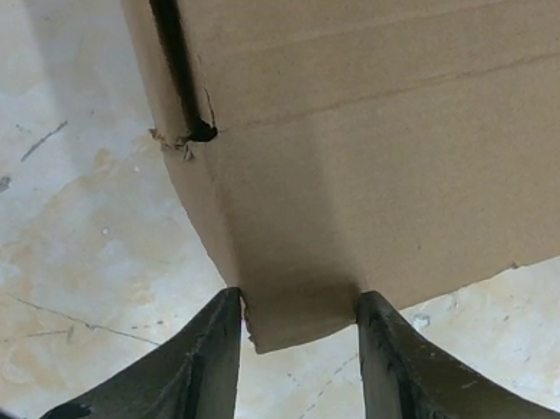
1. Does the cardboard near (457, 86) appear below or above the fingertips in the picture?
Above.
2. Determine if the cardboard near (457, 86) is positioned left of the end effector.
No.
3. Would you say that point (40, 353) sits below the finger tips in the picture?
Yes.
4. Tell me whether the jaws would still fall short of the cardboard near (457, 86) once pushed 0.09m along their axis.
No.
